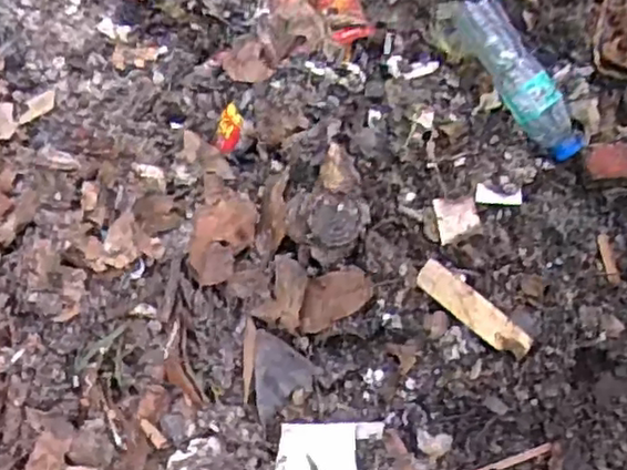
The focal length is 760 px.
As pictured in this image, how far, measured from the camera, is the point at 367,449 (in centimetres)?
86.0

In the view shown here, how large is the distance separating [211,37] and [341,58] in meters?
0.177

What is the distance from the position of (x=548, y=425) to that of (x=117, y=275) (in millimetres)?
536

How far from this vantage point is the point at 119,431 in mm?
846

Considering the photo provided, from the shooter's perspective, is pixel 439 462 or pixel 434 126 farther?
pixel 434 126

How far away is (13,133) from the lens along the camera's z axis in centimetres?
102.5

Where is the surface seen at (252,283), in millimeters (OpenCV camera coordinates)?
(-67, 53, 833)

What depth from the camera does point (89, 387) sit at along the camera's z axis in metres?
0.844

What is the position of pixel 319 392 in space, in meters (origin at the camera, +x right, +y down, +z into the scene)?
(0.007, 0.173, 0.830)

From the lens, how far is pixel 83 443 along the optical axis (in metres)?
0.824

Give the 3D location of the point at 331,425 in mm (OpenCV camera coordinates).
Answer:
(20, 202, 803)

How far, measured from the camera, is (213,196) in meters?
0.878

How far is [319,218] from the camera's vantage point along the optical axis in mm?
722

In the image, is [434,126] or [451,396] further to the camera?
[434,126]

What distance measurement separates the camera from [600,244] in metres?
0.985

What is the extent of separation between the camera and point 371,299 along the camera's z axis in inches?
33.36

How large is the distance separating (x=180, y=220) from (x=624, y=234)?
1.904ft

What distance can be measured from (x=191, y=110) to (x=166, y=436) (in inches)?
15.83

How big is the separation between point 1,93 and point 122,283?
37.5 cm

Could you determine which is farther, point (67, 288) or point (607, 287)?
point (607, 287)

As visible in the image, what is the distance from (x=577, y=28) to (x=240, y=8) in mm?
461
